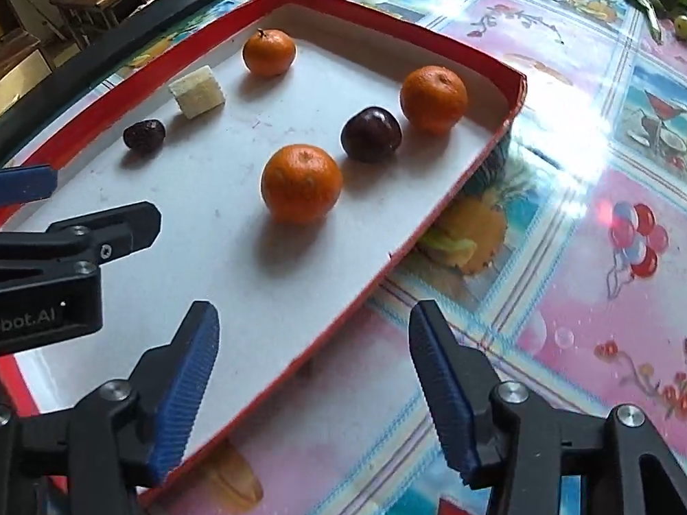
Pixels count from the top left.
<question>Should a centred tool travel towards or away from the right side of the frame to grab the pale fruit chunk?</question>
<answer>away from</answer>
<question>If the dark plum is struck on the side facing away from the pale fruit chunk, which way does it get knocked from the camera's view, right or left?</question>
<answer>left</answer>
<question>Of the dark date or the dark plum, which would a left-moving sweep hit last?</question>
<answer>the dark date</answer>
